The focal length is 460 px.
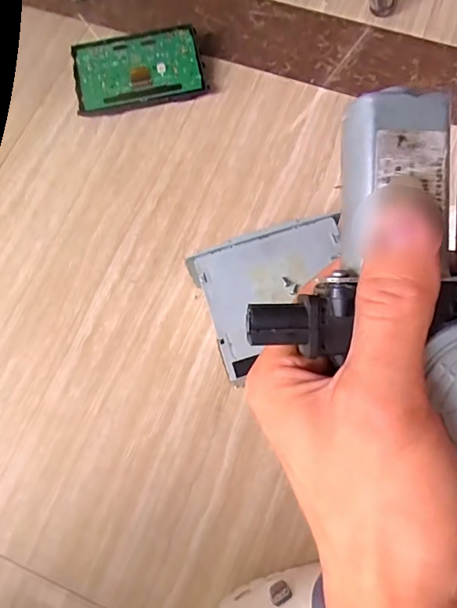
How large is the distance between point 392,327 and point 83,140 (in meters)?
0.666

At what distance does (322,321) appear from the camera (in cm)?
16.4

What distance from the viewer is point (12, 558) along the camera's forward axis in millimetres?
553

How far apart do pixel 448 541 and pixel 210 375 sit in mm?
482

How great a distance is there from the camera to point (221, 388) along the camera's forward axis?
60.3 cm

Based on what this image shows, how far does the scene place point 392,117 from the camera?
0.157m

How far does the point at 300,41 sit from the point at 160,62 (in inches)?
8.30

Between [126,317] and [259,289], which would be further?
[126,317]

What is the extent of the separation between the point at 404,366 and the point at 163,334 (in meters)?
0.504

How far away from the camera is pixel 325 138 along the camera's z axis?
66.0 cm

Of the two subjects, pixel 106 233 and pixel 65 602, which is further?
pixel 106 233

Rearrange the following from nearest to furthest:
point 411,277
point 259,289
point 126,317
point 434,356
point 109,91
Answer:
point 411,277 → point 434,356 → point 259,289 → point 126,317 → point 109,91

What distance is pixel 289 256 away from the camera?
1.749ft

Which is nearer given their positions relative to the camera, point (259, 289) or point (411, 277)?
point (411, 277)

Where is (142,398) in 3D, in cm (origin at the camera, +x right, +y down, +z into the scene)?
(-11.2, 12.2, 60.0)

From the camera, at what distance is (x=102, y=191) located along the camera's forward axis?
26.45 inches

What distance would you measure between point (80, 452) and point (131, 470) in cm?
6.8

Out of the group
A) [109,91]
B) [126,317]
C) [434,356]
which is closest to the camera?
[434,356]

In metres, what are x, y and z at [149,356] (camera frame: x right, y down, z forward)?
(-0.105, 0.070, 0.613)

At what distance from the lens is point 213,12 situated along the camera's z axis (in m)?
0.711

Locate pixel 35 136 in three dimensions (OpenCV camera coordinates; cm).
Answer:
(-29.3, -25.5, 70.1)

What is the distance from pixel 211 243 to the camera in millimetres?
647

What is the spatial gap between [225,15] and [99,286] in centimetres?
45.7
